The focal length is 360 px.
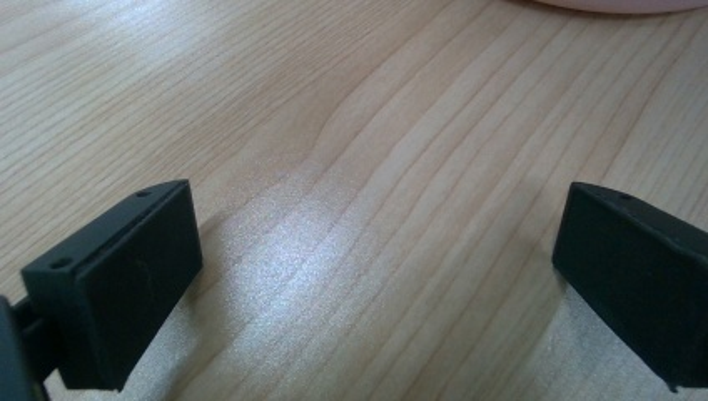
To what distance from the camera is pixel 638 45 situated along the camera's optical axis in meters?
0.13

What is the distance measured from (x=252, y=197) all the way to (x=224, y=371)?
0.05m

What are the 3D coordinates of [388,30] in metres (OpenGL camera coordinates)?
(0.013, 0.063, -0.134)

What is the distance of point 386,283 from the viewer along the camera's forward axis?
0.327 ft

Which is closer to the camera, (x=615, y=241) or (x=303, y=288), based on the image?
(x=615, y=241)

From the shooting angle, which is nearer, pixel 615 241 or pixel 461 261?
pixel 615 241

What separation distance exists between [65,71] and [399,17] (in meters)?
0.12

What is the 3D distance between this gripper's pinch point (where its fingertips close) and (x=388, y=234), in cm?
1.0

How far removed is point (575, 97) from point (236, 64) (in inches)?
4.66

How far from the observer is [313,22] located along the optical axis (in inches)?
5.29

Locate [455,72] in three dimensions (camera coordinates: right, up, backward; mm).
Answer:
(36, 45, -127)

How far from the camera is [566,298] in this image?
9.9cm

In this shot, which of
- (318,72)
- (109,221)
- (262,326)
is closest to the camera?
(109,221)

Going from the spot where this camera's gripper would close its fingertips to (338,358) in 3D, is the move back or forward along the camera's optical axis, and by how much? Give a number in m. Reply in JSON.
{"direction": "back", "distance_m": 0.020}

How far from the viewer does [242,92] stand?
0.12m

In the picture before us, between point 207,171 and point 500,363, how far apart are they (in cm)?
9.8

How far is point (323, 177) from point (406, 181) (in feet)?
0.08

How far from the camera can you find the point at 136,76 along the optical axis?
0.12m

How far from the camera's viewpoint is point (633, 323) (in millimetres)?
68

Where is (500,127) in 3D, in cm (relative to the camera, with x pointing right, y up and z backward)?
(4.8, 2.4, -11.9)

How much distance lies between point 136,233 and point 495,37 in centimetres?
13.3

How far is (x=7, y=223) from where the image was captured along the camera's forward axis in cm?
10.3

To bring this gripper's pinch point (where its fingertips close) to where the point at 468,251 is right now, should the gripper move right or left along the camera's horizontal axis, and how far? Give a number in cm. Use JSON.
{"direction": "right", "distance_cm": 2.3}

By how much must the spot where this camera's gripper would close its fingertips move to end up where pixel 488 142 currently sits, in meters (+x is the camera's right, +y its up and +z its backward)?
(0.034, 0.021, -0.005)

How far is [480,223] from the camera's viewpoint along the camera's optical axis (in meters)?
0.11

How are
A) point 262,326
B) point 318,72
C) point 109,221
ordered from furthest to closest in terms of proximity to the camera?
point 318,72 → point 262,326 → point 109,221

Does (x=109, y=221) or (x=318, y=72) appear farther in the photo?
(x=318, y=72)
